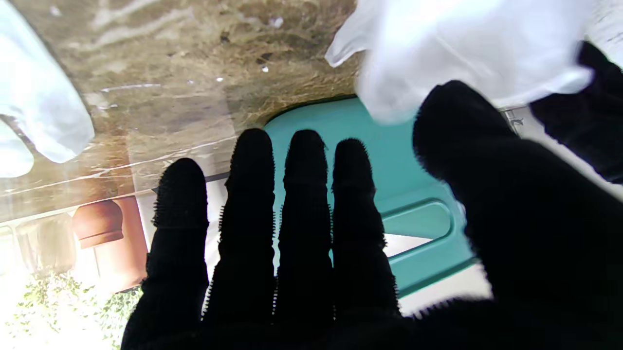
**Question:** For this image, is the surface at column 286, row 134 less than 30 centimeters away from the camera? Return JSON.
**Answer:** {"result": true}

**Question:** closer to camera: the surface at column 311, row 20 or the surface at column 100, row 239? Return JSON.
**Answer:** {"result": "surface at column 311, row 20"}

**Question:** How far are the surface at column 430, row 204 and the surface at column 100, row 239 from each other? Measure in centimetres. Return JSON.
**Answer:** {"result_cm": 52.3}

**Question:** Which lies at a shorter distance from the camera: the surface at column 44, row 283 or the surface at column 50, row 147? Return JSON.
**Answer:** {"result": "surface at column 50, row 147"}

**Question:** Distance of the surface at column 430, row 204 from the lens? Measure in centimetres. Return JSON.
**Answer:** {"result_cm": 19.9}

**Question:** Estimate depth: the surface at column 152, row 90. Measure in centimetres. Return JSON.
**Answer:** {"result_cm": 12.9}

